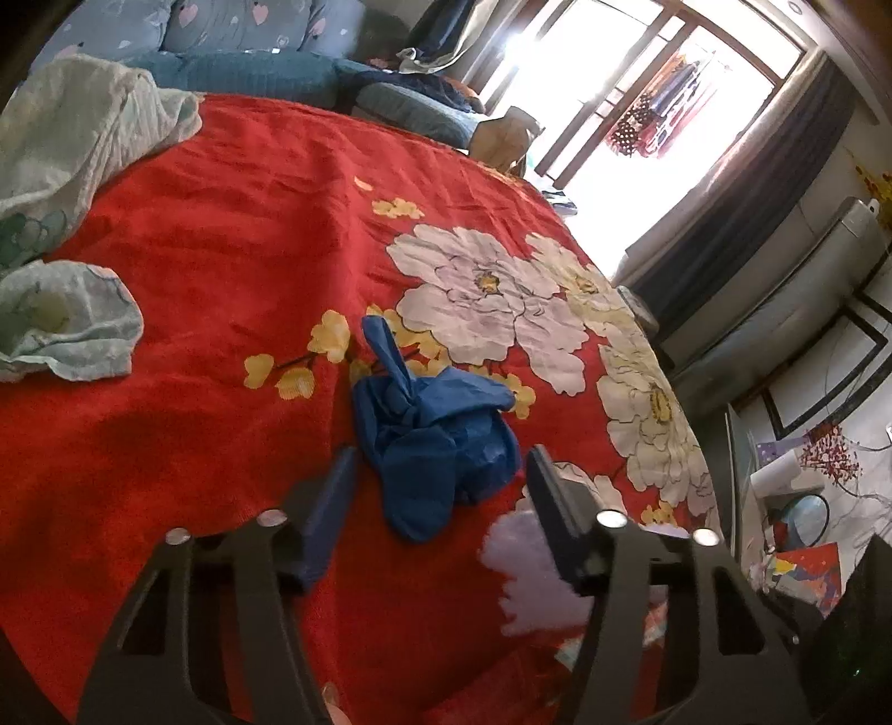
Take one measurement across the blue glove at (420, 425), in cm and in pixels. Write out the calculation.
Physical size ≈ 5.7 cm
Edges: (357, 432), (502, 417)
Apparent size = sqrt((502 - 357)^2 + (432 - 417)^2) = 146 px
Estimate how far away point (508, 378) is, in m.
0.19
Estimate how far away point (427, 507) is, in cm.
11.2
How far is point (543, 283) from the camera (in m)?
0.28
